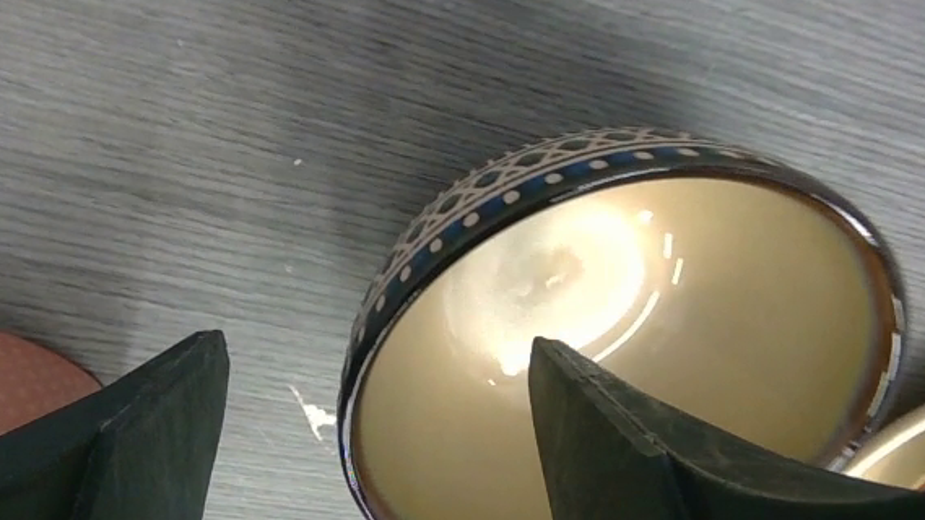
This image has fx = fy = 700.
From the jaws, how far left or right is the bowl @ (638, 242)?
6.3 cm to the right
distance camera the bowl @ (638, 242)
16.8 cm
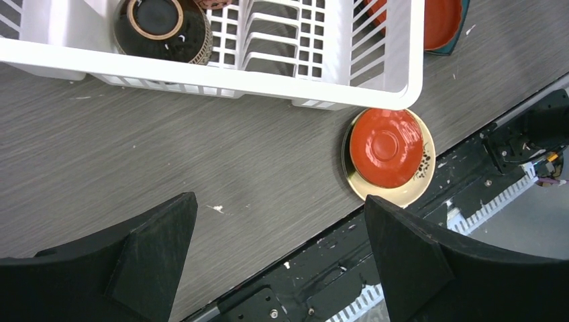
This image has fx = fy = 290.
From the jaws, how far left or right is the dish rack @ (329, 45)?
6.7 cm to the right
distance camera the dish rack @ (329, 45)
40.7 cm
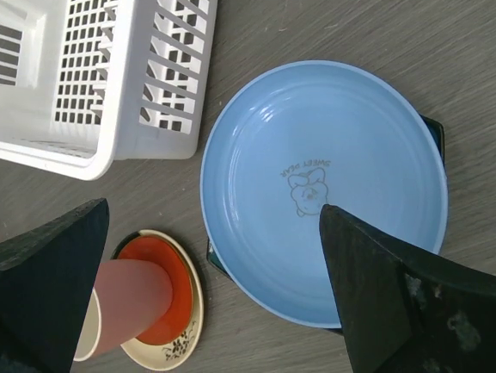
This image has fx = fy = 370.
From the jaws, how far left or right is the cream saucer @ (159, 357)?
6.2 cm to the left
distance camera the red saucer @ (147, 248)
41.9 cm
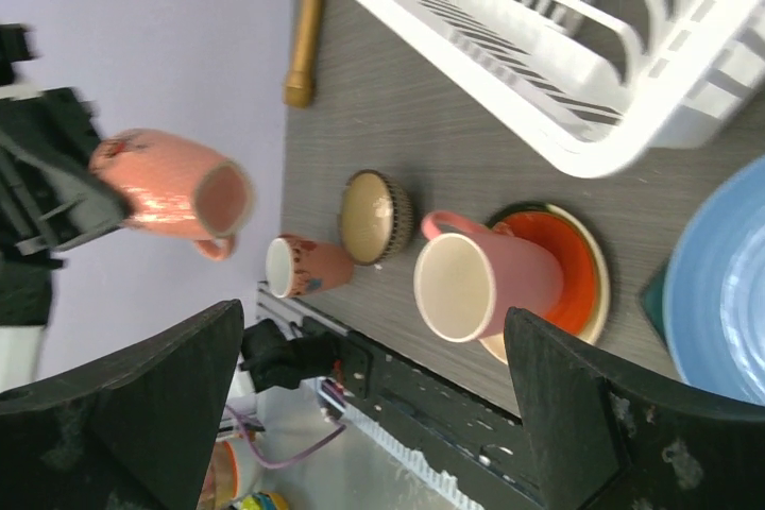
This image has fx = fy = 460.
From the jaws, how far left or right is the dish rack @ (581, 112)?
12.7 cm to the right
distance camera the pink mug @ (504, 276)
32.1 cm
